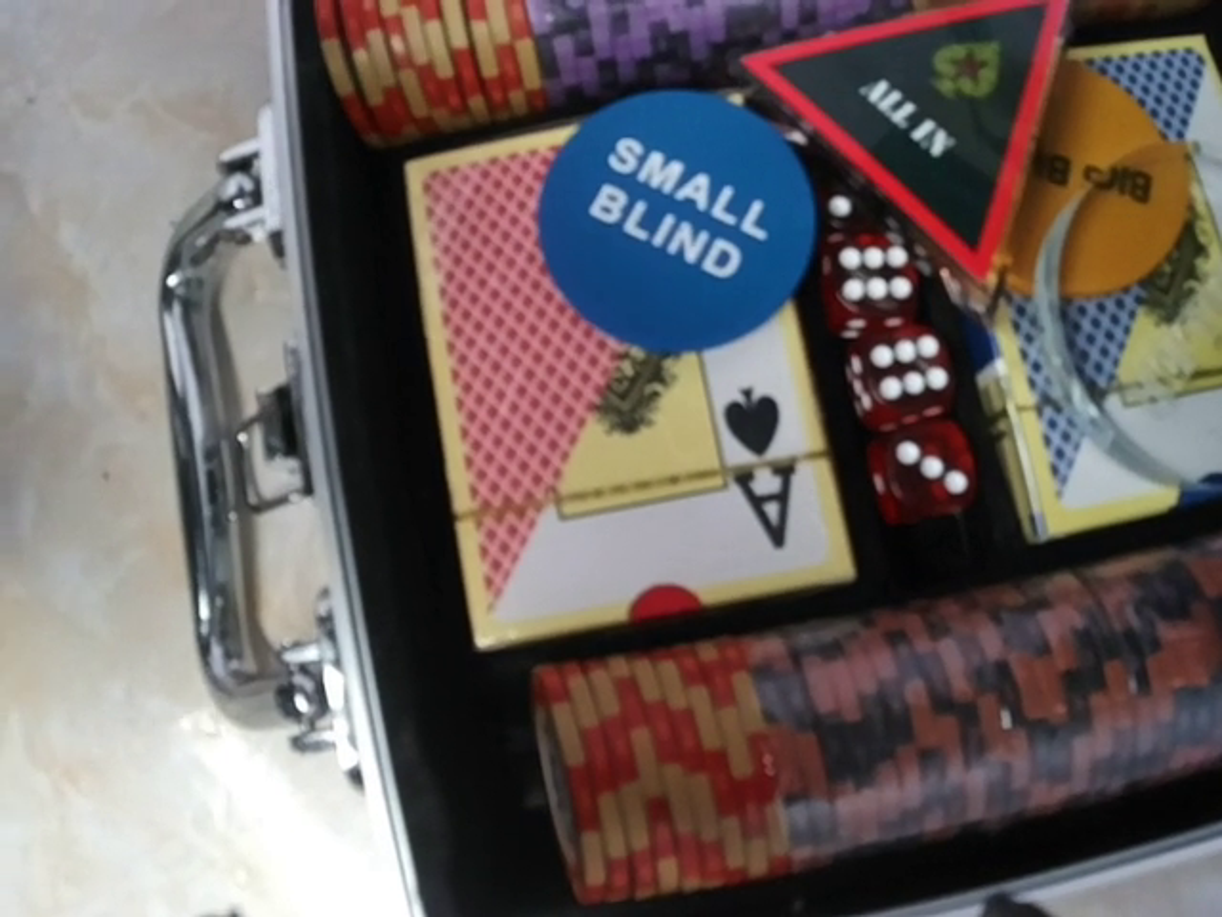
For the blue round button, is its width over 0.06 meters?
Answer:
no
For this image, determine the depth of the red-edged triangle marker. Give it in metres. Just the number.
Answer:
0.157
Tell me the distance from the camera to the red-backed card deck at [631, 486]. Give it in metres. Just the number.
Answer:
0.163
